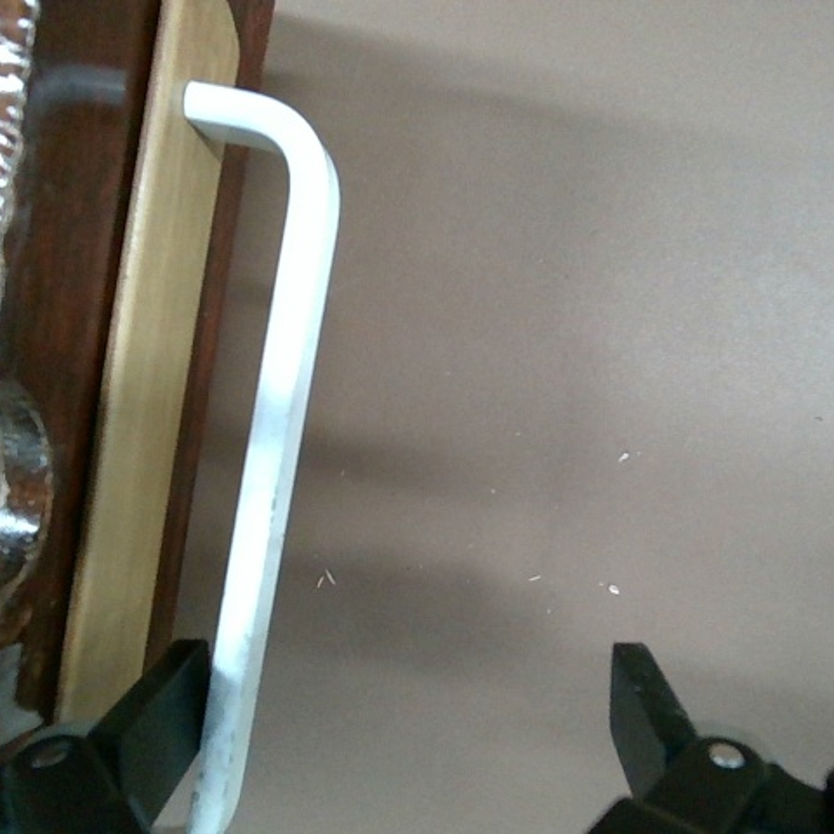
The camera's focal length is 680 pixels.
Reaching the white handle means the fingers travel 1.3 in to the left, 5.0 in up and 0.6 in back.
